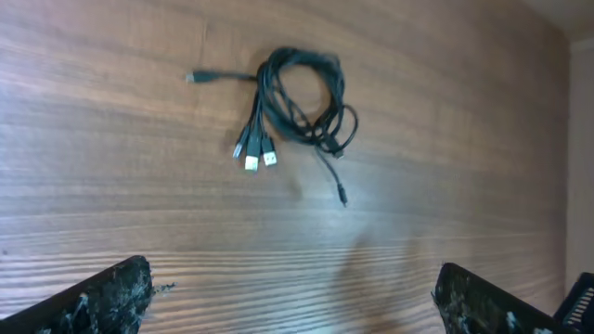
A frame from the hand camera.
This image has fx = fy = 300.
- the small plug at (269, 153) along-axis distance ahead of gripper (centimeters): 21.9
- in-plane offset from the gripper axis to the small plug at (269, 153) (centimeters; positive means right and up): (-2.9, -5.3)
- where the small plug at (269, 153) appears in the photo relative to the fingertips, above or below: above
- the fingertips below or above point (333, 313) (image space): above
